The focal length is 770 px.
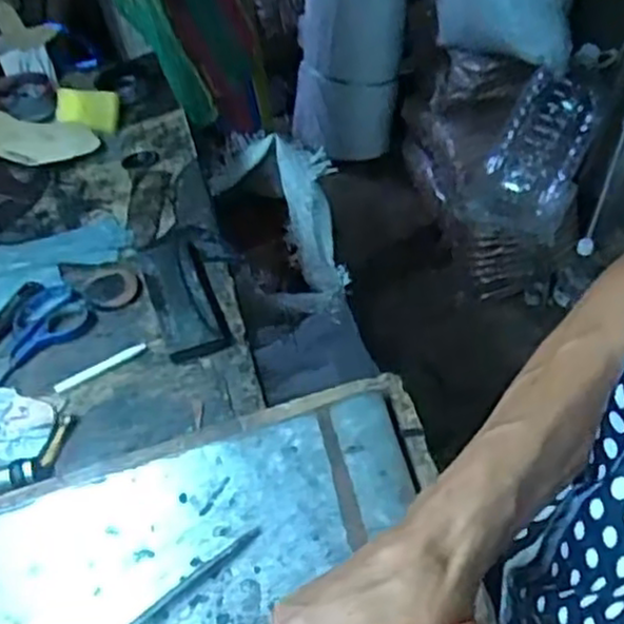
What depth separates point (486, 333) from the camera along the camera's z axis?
1.95 metres

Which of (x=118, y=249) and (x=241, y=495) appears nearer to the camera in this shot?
(x=241, y=495)

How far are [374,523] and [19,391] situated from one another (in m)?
0.35

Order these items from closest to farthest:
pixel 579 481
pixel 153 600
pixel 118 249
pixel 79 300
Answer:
pixel 579 481 < pixel 153 600 < pixel 79 300 < pixel 118 249

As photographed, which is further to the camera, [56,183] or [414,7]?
[414,7]

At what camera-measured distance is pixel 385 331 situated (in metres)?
1.92

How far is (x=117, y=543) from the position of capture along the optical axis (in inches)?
21.79

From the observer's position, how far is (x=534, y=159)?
168.8cm

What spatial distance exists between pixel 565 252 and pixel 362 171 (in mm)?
706

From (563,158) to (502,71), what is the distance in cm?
27.7

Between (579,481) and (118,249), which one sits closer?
(579,481)

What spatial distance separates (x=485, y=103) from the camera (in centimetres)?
184.8

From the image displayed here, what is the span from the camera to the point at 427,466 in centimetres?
55.1

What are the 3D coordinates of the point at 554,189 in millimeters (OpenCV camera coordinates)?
(555, -281, 1723)

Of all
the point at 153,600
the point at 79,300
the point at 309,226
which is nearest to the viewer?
the point at 153,600

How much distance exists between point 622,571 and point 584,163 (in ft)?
5.07

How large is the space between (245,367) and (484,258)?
116.7 cm

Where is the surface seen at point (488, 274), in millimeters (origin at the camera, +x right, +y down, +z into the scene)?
(410, -87, 1759)

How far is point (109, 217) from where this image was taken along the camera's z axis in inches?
34.93

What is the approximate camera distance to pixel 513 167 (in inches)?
66.52

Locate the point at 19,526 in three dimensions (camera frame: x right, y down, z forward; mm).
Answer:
(-214, 158, 578)

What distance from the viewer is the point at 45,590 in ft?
1.78

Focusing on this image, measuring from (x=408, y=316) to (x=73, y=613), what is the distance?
4.862ft
